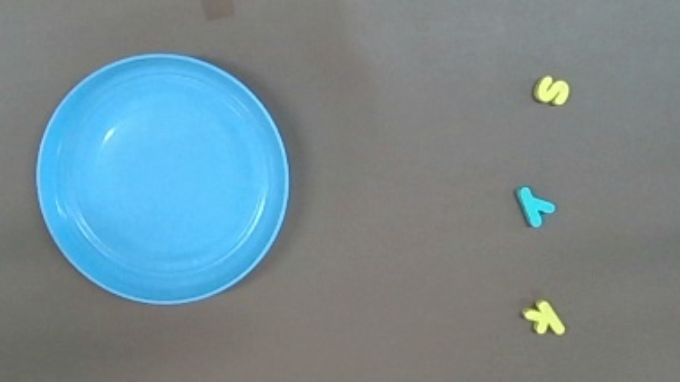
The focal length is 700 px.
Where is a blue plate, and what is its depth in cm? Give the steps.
Position in the image: (161, 181)
Edge pixels: (36, 179), (289, 179)
Size in the image = 289 - 36 = 253 px
Real size: about 19.8 cm
Distance from the camera = focal length * real size / size in the image = 700 * 19.8 / 253 = 54.8 cm
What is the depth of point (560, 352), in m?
0.591
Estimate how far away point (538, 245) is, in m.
0.577
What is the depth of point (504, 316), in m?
0.587
